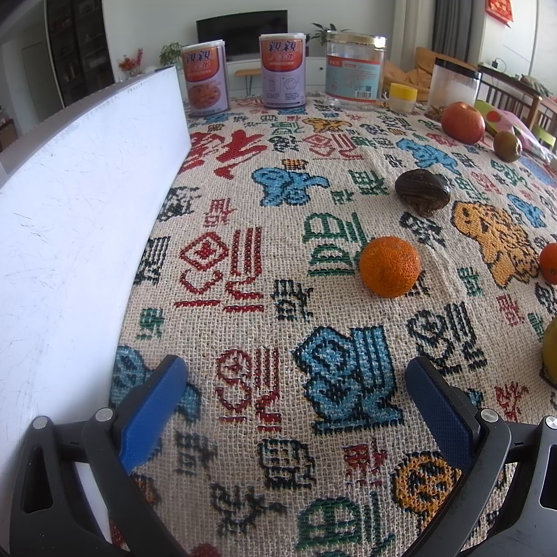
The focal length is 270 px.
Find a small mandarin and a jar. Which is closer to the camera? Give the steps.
Small mandarin: at (388, 262), depth ~ 12.3 cm
Jar: at (453, 82), depth ~ 27.3 cm
Depths: 12.3 < 27.3
Closer to the camera: small mandarin
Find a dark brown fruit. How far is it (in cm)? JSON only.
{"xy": [422, 188], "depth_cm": 16.3}
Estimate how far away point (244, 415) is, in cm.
10.1
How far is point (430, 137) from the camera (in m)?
0.281
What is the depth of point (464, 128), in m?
0.267
